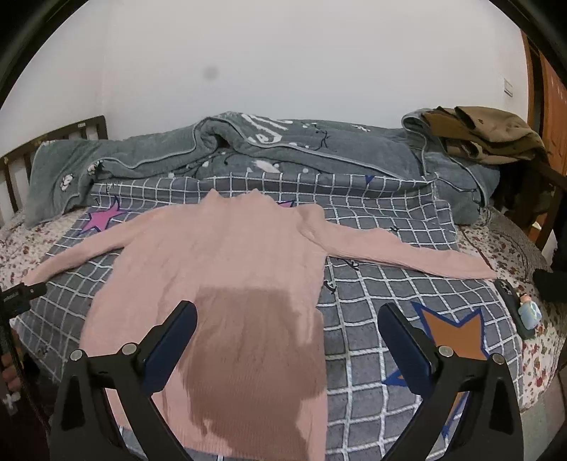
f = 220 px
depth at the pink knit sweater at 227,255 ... 335 mm
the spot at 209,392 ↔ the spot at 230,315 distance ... 95 mm
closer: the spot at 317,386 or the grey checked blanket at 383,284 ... the spot at 317,386
